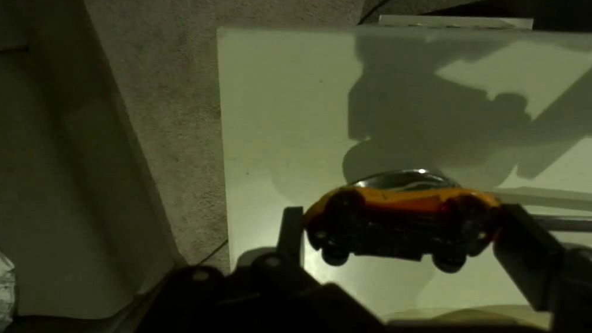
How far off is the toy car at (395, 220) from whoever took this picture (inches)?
5.9 inches from the camera.
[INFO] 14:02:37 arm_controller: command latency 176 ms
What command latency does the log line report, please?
176 ms
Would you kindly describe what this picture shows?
A dark gripper holds an orange-yellow toy car with its black underside showing, above a pale flat surface with shadows cast on it.
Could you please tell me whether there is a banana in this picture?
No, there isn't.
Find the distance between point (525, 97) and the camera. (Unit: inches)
It's 6.5 inches away.
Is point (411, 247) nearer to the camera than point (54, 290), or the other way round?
Point (411, 247) is the nearer one.
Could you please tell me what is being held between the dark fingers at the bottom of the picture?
It is an orange-yellow toy car.
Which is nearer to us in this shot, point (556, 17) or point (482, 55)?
It looks like point (482, 55) is nearer.
